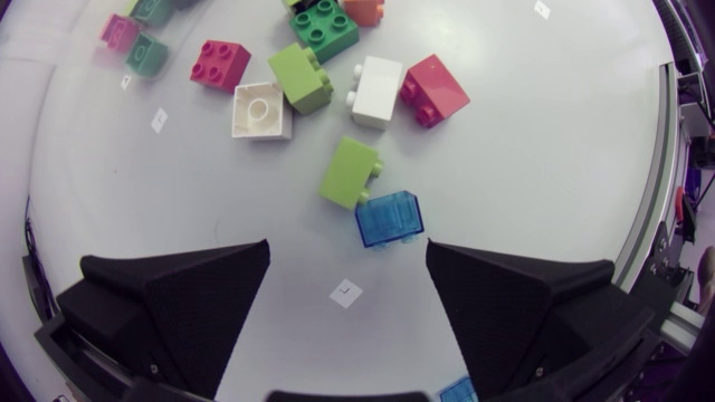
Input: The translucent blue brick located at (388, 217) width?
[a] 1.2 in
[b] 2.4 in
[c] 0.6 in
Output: [a]
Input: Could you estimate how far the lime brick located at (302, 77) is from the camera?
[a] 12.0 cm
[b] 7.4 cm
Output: [a]
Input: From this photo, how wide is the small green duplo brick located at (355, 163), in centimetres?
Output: 1.9 cm
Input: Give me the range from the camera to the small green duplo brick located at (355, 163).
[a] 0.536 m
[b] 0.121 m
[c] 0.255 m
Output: [b]
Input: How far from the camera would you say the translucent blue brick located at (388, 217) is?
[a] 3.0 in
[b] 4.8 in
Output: [b]
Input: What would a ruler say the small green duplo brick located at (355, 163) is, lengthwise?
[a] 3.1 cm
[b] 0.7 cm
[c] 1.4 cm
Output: [a]
